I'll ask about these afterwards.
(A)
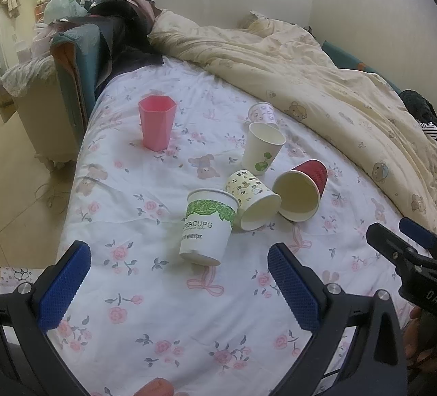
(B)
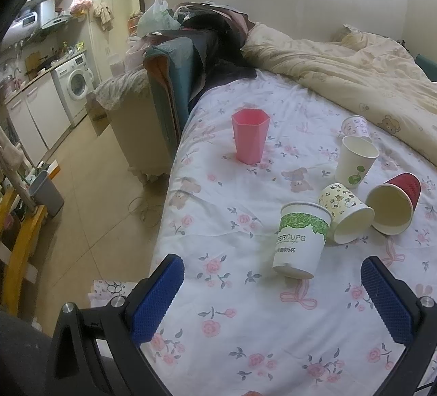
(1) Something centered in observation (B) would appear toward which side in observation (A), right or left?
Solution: left
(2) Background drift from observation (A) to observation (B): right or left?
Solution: right
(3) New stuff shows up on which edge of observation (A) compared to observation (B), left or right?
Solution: right
